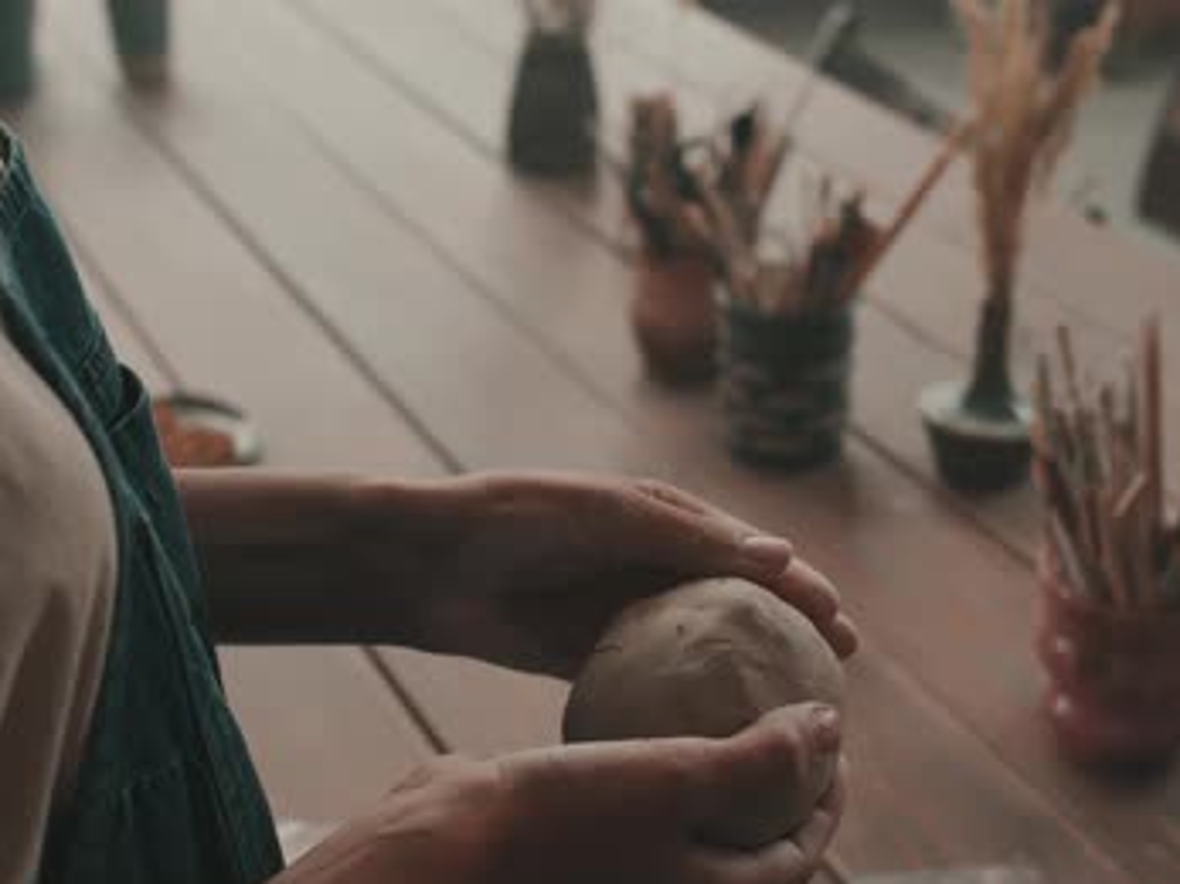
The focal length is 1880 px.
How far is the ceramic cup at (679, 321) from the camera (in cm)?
156.3
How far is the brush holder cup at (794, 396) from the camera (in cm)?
143.8
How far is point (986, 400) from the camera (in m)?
1.44
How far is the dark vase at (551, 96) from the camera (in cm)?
193.0
